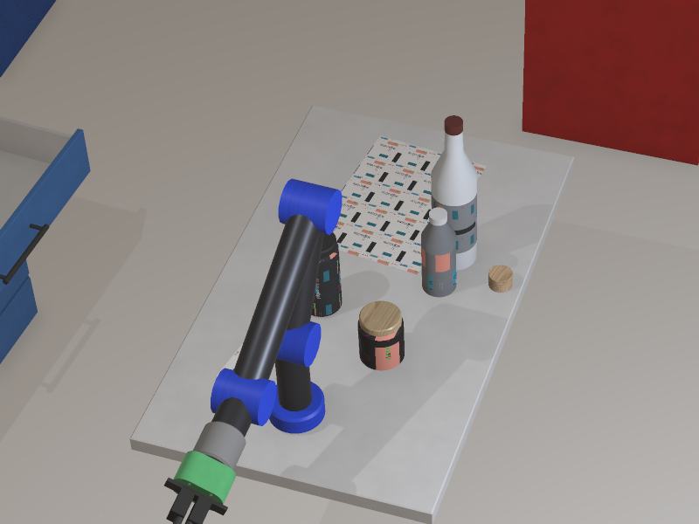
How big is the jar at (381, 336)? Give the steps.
True size ≈ 11.1 cm
Opposite edges: (379, 301), (383, 369)
Apparent size = √((383 - 379)² + (369 - 301)²) = 68 px
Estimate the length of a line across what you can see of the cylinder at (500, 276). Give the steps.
True size ≈ 4.6 cm
Opposite edges: (500, 265), (500, 292)
Apparent size = 292 - 265 = 27 px
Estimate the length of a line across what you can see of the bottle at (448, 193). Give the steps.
True size ≈ 7.4 cm
Opposite edges: (431, 193), (476, 193)
Apparent size = 476 - 431 = 45 px
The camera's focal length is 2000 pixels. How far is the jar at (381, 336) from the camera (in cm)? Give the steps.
Depth = focal length · true size / apparent size = 2000 · 11.1 / 68 = 326.5 cm
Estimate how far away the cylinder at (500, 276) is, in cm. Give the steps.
Depth = focal length · true size / apparent size = 2000 · 4.6 / 27 = 340.7 cm
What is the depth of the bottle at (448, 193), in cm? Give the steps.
Depth = focal length · true size / apparent size = 2000 · 7.4 / 45 = 328.9 cm
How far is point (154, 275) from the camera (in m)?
4.41
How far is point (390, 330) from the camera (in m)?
3.16
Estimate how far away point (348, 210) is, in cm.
349.7
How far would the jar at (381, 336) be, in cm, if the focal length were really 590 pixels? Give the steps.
Depth = focal length · true size / apparent size = 590 · 11.1 / 68 = 96.3 cm
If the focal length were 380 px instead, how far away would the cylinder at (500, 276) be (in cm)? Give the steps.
Depth = focal length · true size / apparent size = 380 · 4.6 / 27 = 64.7 cm
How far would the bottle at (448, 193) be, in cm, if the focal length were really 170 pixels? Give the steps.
Depth = focal length · true size / apparent size = 170 · 7.4 / 45 = 28.0 cm
